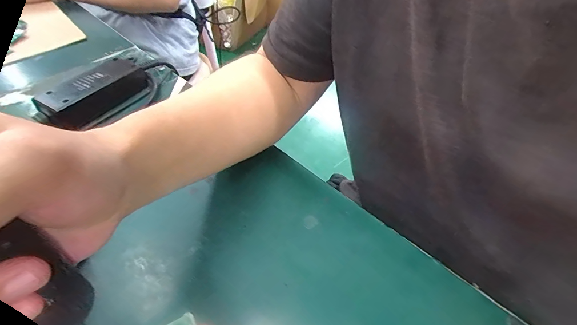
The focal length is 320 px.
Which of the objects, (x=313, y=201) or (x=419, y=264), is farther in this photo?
(x=313, y=201)

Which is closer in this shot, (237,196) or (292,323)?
(292,323)

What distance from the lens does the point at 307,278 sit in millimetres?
240

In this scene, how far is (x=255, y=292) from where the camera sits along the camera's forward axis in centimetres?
23.2

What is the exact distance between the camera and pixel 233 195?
0.942ft

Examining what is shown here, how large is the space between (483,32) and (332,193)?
0.17 metres

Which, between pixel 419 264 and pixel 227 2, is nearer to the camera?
pixel 419 264

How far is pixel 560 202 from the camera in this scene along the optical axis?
18.4 cm

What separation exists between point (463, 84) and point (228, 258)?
0.21 m

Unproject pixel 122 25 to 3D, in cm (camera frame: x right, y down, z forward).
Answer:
(-39.5, -32.6, 75.9)

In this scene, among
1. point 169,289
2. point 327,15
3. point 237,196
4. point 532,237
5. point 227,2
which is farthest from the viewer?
point 227,2

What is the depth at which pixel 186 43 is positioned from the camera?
2.682ft

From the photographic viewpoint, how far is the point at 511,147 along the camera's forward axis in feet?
0.64

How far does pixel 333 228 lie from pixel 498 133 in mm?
135

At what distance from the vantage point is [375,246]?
25.1 centimetres

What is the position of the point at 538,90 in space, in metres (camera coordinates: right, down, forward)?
(0.130, -0.038, 0.165)

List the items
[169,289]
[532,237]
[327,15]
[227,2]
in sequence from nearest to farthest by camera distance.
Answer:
1. [532,237]
2. [169,289]
3. [327,15]
4. [227,2]

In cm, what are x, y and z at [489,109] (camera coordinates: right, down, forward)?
(12.3, -3.3, 19.6)

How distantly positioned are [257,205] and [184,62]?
662 mm

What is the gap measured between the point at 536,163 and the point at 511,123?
27mm

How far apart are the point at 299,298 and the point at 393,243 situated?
86 millimetres

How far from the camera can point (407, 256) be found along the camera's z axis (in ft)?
0.80

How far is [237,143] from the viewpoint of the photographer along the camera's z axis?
0.862 feet
